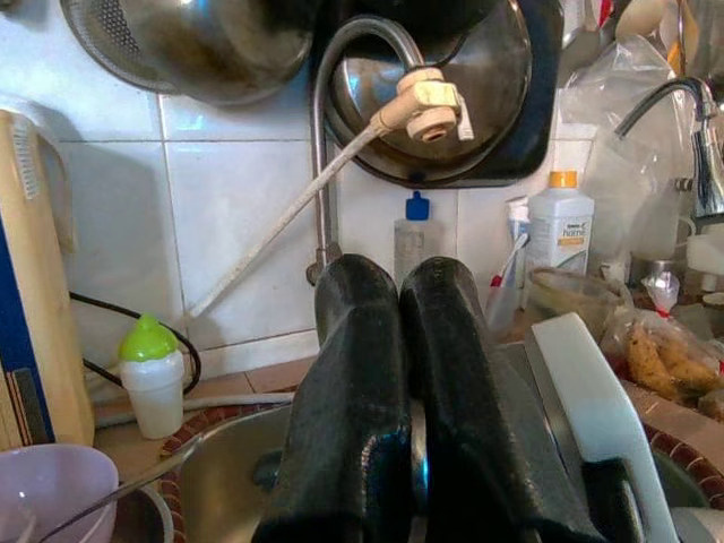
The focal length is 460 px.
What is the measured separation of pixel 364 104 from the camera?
509 millimetres

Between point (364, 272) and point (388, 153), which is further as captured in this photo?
point (388, 153)

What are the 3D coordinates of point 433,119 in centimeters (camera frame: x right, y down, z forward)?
(6.0, -13.2, 38.8)

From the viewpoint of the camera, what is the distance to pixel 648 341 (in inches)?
20.26

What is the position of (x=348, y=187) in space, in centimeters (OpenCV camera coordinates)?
(-1.9, -11.2, 58.9)

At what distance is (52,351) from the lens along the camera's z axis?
324 mm

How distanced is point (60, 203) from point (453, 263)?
454 mm

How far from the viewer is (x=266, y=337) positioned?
1.877 ft

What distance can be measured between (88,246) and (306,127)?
27.1 centimetres

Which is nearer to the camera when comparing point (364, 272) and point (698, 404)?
point (364, 272)

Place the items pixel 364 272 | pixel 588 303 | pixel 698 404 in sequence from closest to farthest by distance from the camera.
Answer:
pixel 364 272
pixel 698 404
pixel 588 303

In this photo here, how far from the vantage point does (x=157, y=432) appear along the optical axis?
428mm

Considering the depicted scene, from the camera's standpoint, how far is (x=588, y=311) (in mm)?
563

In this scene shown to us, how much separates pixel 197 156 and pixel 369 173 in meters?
0.208

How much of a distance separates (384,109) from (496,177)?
304mm

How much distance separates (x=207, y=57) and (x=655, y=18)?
0.664 metres

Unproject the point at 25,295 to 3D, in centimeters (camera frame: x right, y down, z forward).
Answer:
(-22.9, 1.5, 30.5)

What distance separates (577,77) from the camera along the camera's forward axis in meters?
0.705

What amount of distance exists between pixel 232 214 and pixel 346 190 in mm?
149

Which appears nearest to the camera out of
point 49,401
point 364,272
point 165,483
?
point 364,272

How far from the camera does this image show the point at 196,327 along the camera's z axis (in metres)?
0.529

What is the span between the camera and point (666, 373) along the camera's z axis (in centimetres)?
50.4

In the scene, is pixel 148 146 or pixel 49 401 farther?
pixel 148 146
